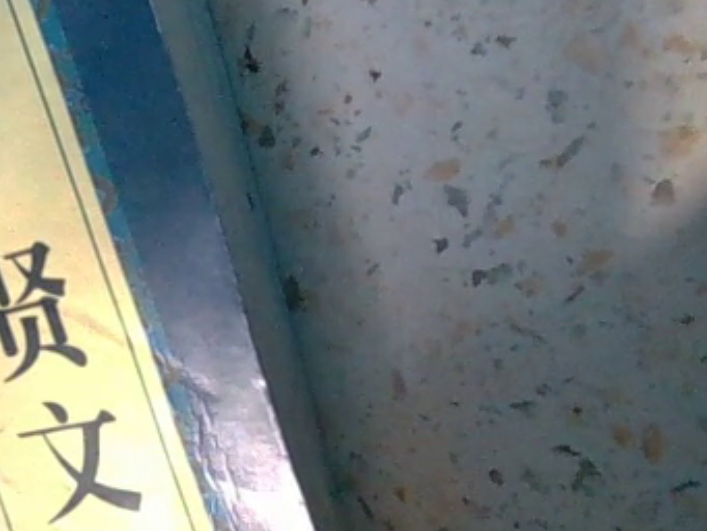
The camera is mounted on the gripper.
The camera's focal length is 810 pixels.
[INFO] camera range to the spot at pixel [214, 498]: 3 in.
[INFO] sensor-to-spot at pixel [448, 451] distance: 3 in.
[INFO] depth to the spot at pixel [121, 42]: 3 in.
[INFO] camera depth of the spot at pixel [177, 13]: 3 in.
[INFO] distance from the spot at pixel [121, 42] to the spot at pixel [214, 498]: 2 in.
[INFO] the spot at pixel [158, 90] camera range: 3 in.
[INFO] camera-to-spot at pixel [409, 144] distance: 3 in.
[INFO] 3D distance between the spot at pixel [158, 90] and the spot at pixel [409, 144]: 1 in.
